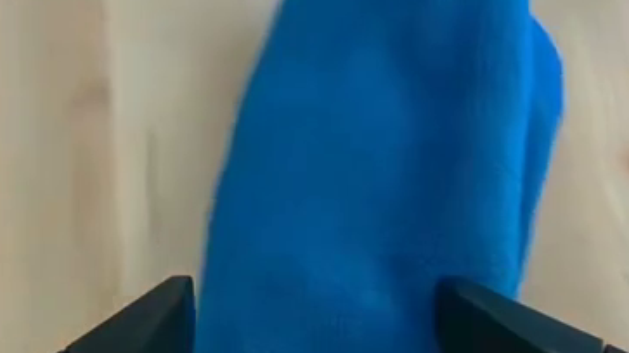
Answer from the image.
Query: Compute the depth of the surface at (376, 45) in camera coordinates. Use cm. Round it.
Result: ~13 cm.
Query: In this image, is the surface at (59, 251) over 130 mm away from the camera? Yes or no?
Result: Yes.
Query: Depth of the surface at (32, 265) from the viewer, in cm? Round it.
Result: ~16 cm.
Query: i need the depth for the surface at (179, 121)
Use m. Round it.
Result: ~0.17 m.
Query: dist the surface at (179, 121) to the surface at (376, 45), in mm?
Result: ~72 mm.
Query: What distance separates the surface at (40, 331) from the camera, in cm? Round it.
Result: ~16 cm.
